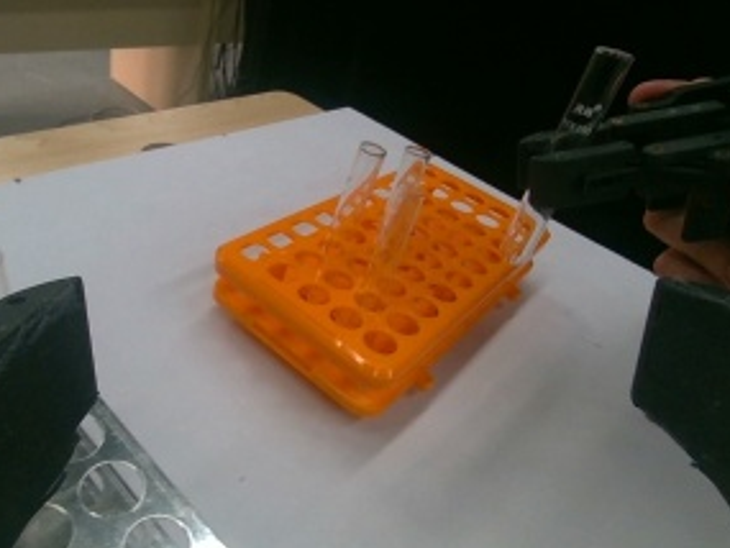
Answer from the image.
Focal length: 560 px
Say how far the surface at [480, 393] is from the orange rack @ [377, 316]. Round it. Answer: around 0.09 meters
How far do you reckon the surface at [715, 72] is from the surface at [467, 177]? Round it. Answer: around 0.62 meters
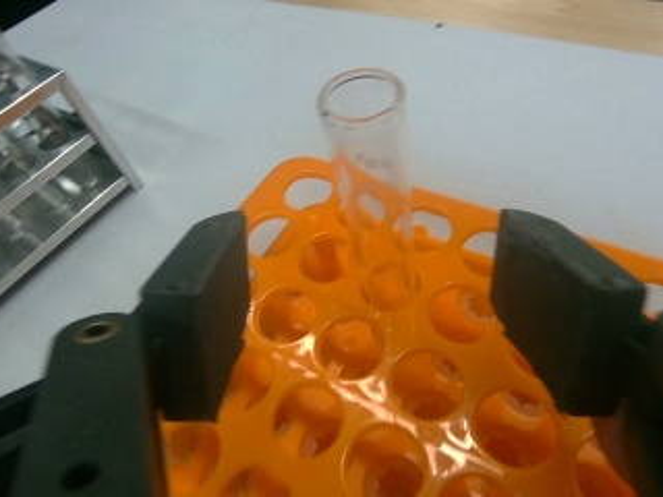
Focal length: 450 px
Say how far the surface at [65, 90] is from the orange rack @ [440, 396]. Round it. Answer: around 0.21 meters
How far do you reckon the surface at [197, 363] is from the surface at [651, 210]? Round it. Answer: around 0.20 meters
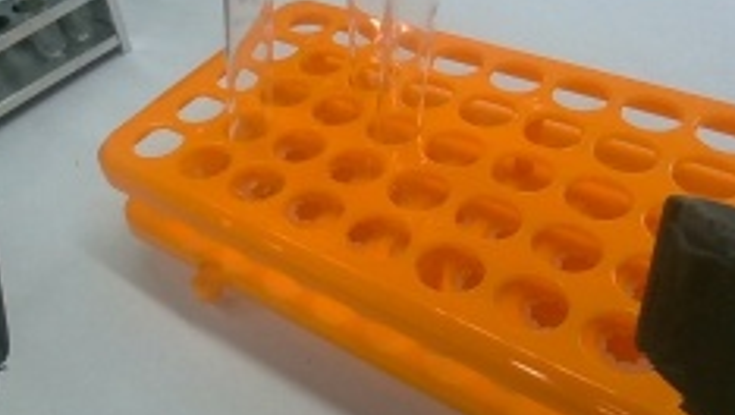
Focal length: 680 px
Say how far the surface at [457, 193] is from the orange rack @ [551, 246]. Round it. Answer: around 0.03 meters
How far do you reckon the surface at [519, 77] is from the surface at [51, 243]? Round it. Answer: around 0.19 meters
